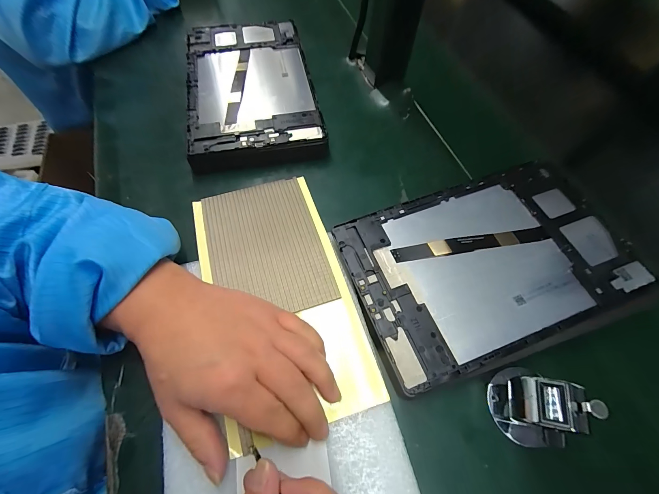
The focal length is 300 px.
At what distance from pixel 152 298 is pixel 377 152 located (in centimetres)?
27.2

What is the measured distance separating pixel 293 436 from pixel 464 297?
169 mm

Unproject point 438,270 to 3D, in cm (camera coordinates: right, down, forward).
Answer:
(9.3, 2.0, 26.0)

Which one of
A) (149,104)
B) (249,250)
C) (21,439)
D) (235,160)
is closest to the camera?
(21,439)

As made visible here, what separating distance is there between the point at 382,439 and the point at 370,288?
0.110m

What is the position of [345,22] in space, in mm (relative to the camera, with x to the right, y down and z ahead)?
(25, -361, 491)

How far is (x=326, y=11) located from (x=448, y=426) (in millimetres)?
606

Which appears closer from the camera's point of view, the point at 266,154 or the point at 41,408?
the point at 41,408

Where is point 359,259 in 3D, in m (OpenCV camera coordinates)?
(0.026, 0.012, 0.264)

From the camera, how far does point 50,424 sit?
196 mm

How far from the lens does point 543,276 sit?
0.851 feet

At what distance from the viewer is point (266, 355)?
20.0cm

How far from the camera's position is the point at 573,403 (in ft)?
0.636

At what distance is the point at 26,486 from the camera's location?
0.170 m

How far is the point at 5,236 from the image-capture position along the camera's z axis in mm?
194

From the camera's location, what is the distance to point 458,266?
263mm

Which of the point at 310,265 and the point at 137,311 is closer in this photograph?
the point at 137,311

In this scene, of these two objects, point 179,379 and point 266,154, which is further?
point 266,154

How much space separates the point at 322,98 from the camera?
39.3 cm

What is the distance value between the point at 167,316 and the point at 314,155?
22.4cm

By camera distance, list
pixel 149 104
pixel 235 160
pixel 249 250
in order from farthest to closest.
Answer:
1. pixel 149 104
2. pixel 235 160
3. pixel 249 250

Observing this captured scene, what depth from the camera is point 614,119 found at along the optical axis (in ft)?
2.394
